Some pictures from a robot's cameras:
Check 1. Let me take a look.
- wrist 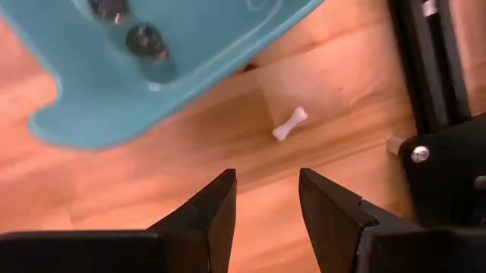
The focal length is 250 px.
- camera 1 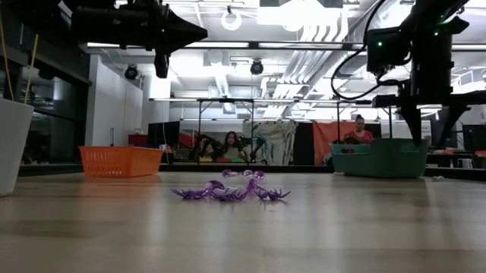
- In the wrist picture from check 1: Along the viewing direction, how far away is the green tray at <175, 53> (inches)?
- It's roughly 6.1 inches from the lens.
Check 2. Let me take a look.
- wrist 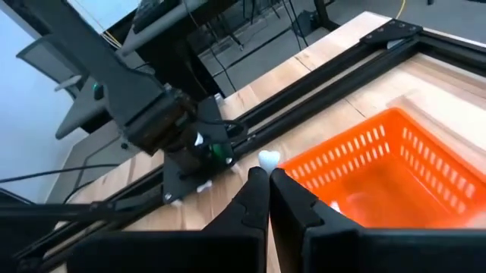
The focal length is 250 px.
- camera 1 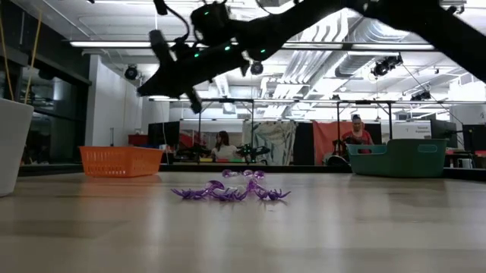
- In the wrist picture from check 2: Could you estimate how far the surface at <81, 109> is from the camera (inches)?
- It's 29.9 inches away.
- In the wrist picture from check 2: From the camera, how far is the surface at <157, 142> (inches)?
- Roughly 12.4 inches from the viewpoint.
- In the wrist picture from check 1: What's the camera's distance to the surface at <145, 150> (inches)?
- Looks like 6.8 inches.
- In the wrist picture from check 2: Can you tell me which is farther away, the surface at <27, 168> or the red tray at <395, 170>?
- That would be the surface at <27, 168>.
